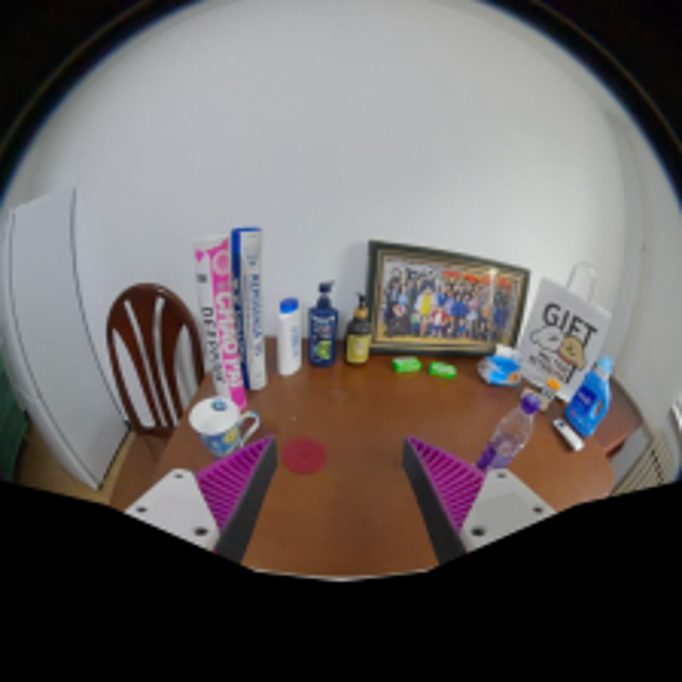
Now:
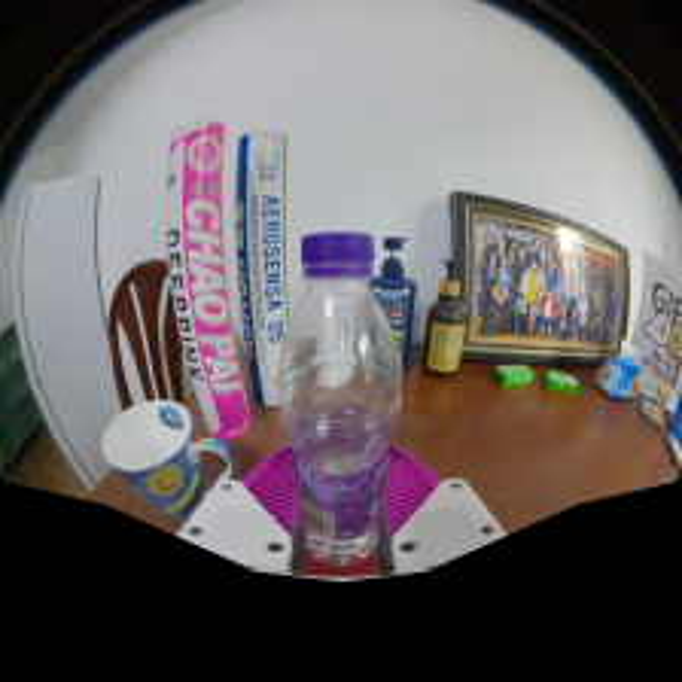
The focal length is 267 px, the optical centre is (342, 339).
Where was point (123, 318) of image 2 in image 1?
[120, 329]
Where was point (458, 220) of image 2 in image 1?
[371, 260]
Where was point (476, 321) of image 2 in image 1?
[381, 327]
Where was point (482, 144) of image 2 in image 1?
[403, 195]
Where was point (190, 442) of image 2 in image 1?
[240, 415]
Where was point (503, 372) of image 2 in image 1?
[397, 363]
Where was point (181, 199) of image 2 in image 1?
[211, 291]
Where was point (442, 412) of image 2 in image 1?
[354, 389]
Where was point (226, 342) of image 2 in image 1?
[236, 361]
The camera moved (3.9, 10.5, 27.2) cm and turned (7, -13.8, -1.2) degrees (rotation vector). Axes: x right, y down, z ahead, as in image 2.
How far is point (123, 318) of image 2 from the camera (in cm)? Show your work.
Match in image 1: (120, 329)
Lens distortion: too large to triangulate
Depth ≈ 54.8 cm
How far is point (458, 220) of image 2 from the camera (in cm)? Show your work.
Match in image 1: (371, 260)
Lens distortion: too large to triangulate
Depth ≈ 44.5 cm
